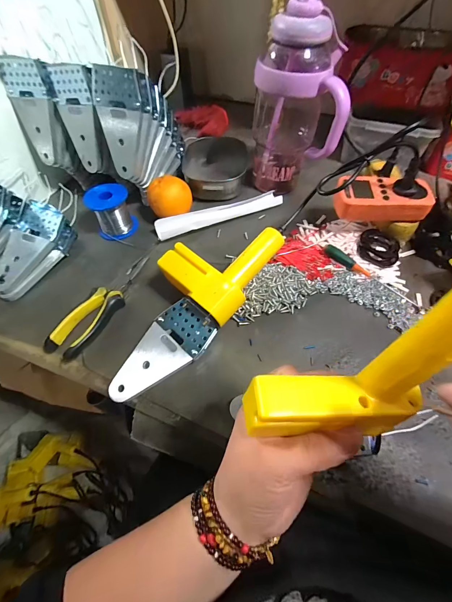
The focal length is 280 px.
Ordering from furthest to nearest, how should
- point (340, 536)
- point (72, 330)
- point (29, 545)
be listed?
1. point (29, 545)
2. point (72, 330)
3. point (340, 536)

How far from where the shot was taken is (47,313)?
381 mm

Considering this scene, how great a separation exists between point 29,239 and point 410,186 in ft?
1.820

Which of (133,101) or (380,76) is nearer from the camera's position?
(133,101)

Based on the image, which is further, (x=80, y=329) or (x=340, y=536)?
(x=80, y=329)

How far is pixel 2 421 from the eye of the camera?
104.7cm

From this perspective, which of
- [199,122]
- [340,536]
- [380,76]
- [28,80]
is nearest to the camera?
[340,536]

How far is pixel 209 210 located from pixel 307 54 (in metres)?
0.249

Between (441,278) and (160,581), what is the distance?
46.6 cm

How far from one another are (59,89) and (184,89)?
0.364 metres

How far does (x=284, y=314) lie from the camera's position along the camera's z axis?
372 millimetres

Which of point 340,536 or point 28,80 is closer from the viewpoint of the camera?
point 340,536

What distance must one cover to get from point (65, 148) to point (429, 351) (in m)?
0.574

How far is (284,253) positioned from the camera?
41.8cm

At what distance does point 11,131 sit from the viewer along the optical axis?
449 mm

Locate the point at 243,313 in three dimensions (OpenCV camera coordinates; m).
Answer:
(0.023, 0.017, 0.370)

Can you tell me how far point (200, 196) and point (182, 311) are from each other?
0.269 meters

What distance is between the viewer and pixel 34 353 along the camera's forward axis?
35.0cm

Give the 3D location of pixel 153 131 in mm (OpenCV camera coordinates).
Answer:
(-112, -263, 429)

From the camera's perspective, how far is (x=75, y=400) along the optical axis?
65.4cm

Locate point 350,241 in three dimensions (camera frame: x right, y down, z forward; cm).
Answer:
(19.5, -9.3, 43.3)

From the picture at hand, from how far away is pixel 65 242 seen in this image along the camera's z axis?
43.2 cm

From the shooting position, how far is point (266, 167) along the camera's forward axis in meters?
0.504
